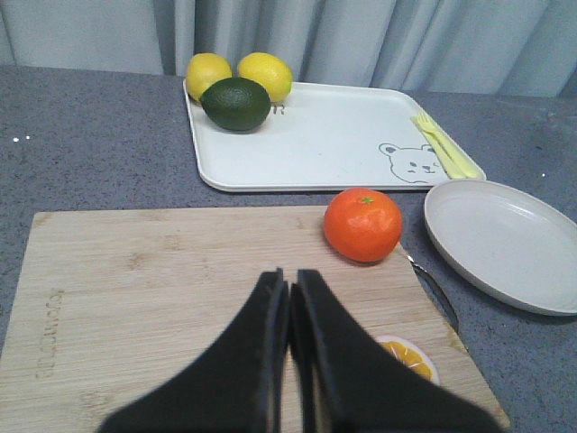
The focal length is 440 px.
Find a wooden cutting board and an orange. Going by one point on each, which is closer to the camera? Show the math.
Wooden cutting board: pixel (127, 292), depth: about 33.4 cm
Orange: pixel (363, 220), depth: about 38.4 cm
Comparison: 33.4 < 38.4
Closer to the camera: wooden cutting board
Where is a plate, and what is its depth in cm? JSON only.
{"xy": [511, 244], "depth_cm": 49.9}
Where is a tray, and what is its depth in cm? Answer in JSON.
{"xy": [334, 137], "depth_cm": 60.9}
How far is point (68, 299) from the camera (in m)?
0.32
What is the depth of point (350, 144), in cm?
60.2
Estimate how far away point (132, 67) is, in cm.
64.3
